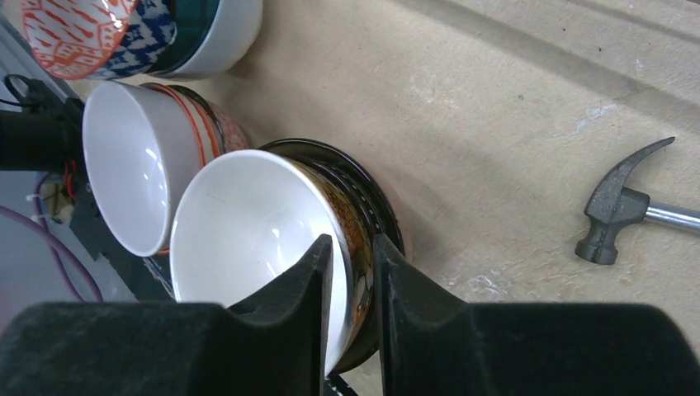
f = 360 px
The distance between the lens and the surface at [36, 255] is 18.7 in.
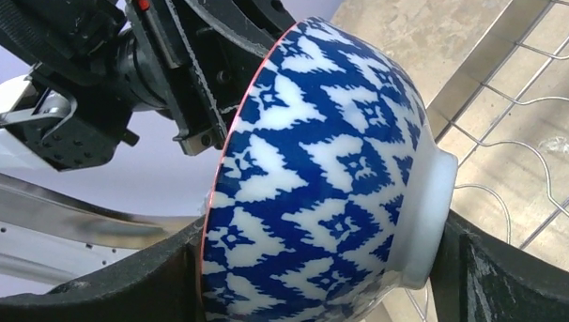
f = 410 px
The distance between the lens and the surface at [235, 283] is 3.1 in.
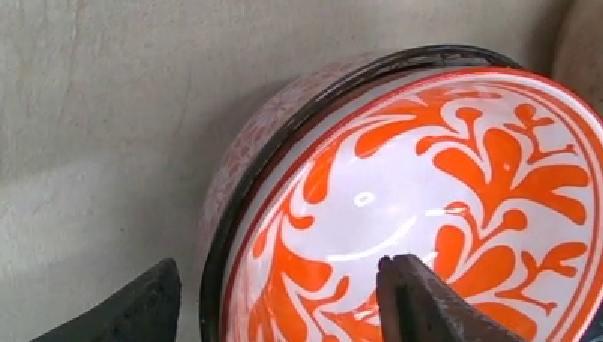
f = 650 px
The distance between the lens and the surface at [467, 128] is 6.8 in.
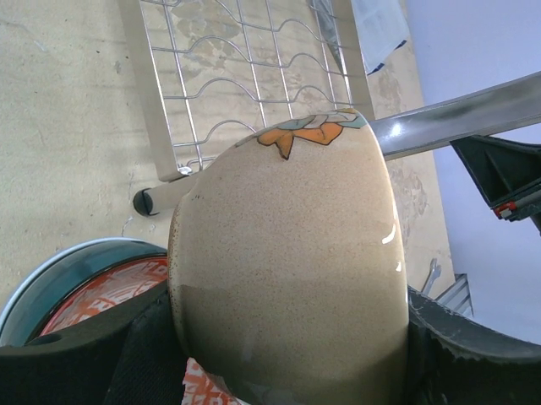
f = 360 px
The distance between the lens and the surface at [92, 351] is 2.8 in.
